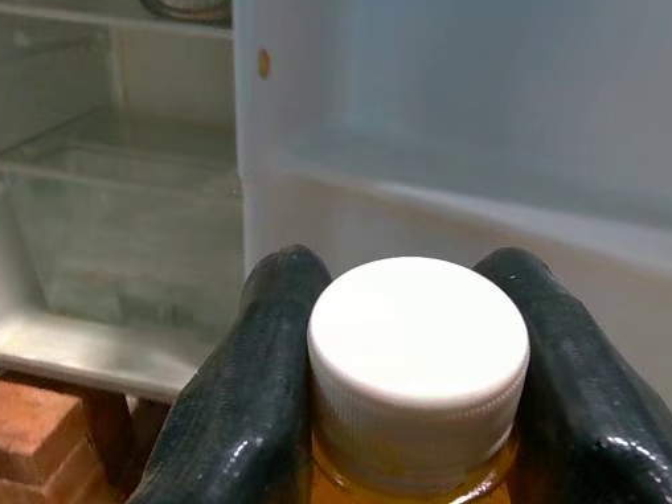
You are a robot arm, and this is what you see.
Quick sanity check: the spot at (x=376, y=332) more than 10 cm out from the camera?
Answer:
no
The spot at (x=667, y=254) and the spot at (x=61, y=336): which one is nearer to the camera?
Answer:
From the camera's viewpoint, the closer of the spot at (x=667, y=254) and the spot at (x=61, y=336) is the spot at (x=667, y=254).
What's the distance to the spot at (x=418, y=121) from the camera position in centimeters? Roughly is fine.
Answer:
Looking through the camera, the spot at (x=418, y=121) is about 33 cm away.
Find the distance between the spot at (x=335, y=91) and the camera. (in centimeters) Roughly is fine.
Answer:
In this image, the depth of the spot at (x=335, y=91) is roughly 34 cm.
Relative to the camera, is the spot at (x=242, y=367) farther off than the spot at (x=4, y=238)?
Answer:
no
how far is the spot at (x=667, y=254) from the spot at (x=376, y=332) in real life
(in centimeters) Roughly is fine.
Answer:
A straight line from the spot at (x=376, y=332) to the spot at (x=667, y=254) would be 24 cm long.
